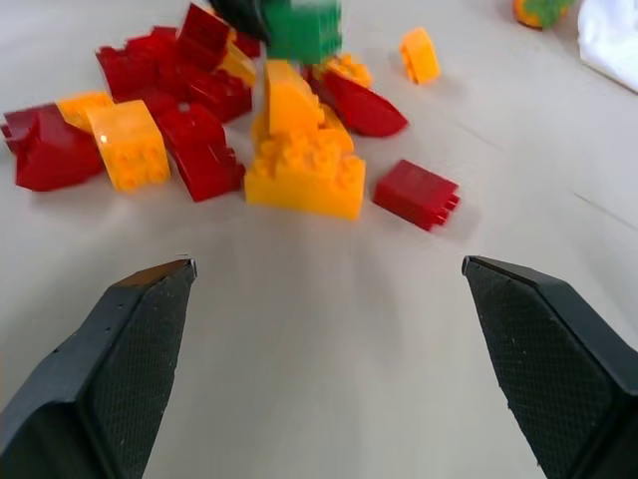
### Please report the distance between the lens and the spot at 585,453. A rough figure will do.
Around 6 cm.

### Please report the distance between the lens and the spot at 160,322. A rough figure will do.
Around 8 cm.

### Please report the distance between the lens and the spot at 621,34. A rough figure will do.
Around 40 cm.

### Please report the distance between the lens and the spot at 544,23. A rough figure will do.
Around 46 cm.

